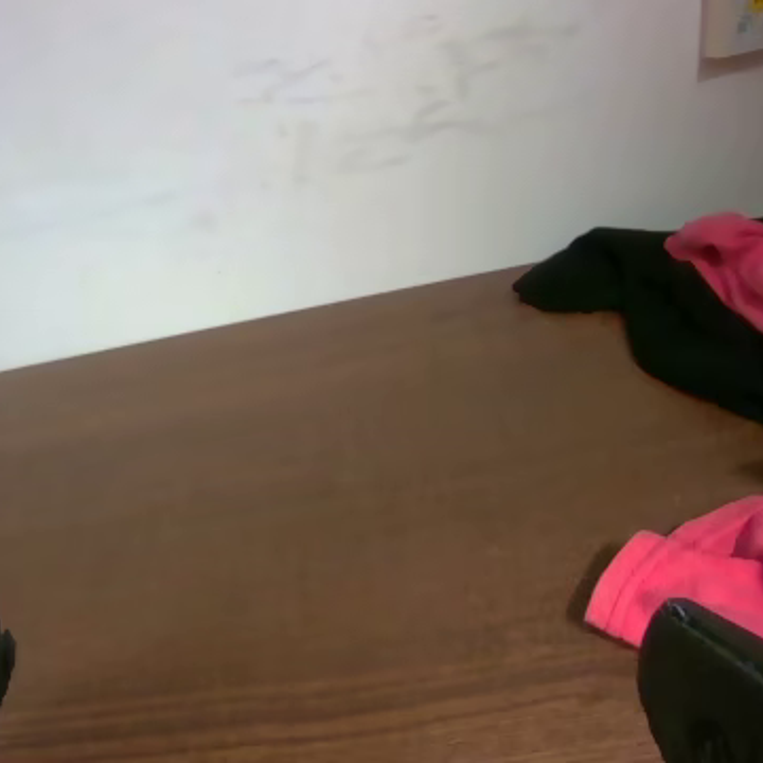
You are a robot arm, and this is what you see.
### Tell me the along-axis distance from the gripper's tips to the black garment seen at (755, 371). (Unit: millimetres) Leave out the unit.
276

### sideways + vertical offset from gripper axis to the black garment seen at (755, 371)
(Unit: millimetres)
238 to the right / 82 down

